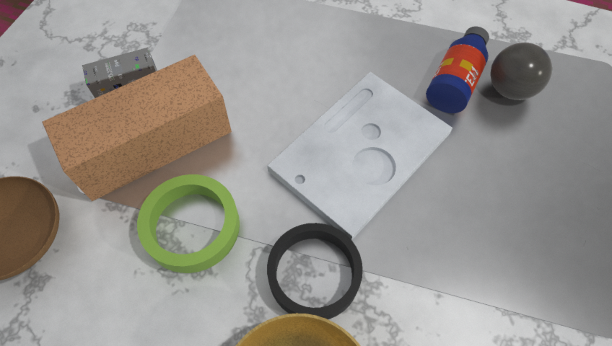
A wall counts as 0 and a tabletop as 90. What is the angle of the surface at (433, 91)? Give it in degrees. 0
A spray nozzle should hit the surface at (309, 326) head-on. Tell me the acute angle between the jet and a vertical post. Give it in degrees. 60
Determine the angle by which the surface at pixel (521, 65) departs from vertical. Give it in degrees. 55
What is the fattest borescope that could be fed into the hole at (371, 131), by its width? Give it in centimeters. 2.3
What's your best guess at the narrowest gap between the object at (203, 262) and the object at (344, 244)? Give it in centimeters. 4.2
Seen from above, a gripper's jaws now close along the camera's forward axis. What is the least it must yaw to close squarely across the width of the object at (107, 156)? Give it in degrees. 32
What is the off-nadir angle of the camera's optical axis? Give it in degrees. 28
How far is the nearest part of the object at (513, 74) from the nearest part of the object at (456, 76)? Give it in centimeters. 0.7
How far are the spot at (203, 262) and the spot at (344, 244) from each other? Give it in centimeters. 13.9
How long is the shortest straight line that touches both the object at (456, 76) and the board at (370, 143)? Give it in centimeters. 1.5
